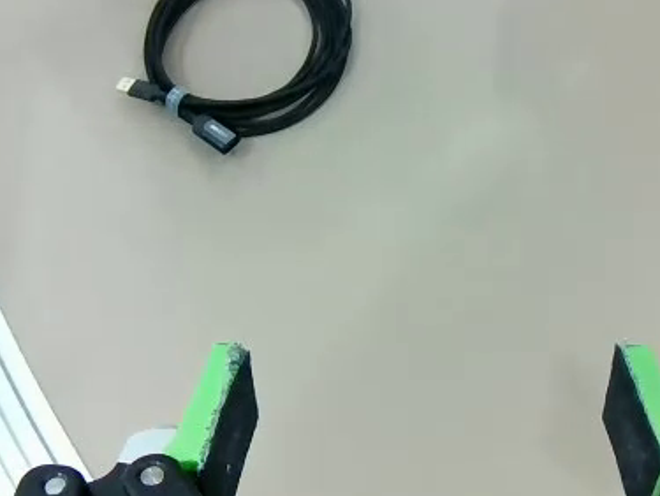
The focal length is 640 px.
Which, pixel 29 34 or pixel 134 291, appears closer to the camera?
pixel 134 291

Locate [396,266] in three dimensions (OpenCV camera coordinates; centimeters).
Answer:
(4.3, 1.2, 40.8)

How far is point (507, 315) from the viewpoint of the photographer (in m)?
0.39

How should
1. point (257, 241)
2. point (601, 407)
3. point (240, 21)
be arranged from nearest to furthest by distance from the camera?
point (601, 407)
point (257, 241)
point (240, 21)

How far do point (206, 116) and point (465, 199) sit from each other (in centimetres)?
18.3

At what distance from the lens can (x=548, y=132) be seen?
0.41 m

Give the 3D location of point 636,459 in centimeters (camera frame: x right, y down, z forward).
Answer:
(6.1, 4.5, 11.6)

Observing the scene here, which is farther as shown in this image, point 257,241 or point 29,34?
point 29,34

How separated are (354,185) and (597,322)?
0.18 meters

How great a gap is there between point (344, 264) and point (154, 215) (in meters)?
0.14

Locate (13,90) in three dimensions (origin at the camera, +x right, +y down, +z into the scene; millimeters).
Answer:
(-265, -123, 473)

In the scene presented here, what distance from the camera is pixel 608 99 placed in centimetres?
41.4

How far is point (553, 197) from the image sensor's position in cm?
40.4

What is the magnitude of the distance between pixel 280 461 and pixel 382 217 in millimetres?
172

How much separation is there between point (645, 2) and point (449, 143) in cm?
20.0

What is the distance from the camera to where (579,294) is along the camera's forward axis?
390 mm

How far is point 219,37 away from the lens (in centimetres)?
45.7

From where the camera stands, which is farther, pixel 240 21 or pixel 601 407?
pixel 240 21

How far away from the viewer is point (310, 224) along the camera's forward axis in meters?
0.42

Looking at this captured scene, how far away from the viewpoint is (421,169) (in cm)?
41.9

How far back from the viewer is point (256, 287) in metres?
0.42

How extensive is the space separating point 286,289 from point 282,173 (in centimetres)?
7.9

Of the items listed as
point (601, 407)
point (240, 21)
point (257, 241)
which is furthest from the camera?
point (240, 21)
